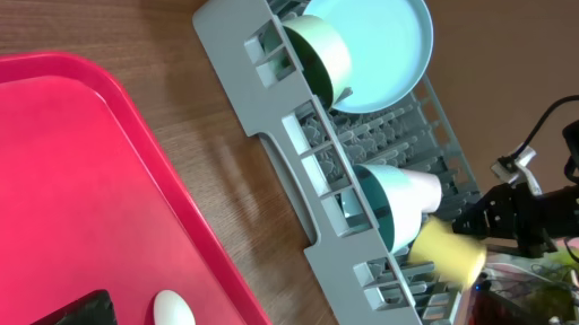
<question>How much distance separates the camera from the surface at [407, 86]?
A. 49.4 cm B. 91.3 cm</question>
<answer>A</answer>
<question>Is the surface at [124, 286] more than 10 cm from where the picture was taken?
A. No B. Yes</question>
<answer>B</answer>
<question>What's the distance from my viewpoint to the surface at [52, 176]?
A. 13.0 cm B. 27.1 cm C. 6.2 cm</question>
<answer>B</answer>
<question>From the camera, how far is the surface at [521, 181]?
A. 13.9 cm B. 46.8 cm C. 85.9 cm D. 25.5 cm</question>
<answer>B</answer>
